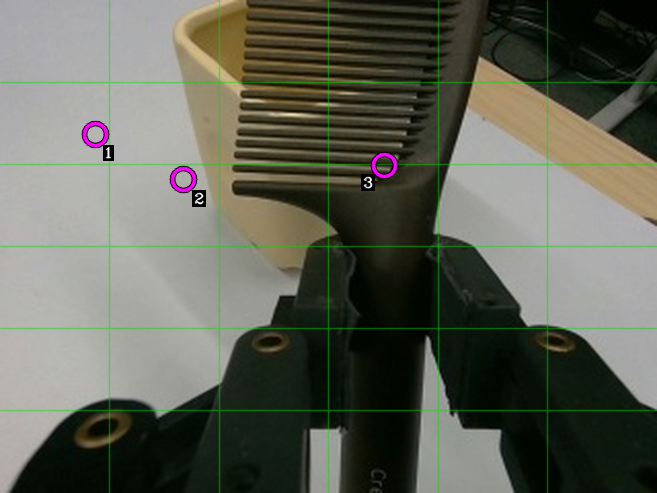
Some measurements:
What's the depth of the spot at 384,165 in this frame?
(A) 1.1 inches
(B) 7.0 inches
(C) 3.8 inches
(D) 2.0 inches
(C)
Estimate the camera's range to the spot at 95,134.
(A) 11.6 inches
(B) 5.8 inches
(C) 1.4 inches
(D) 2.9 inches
(A)
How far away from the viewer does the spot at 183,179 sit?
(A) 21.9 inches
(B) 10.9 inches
(B)
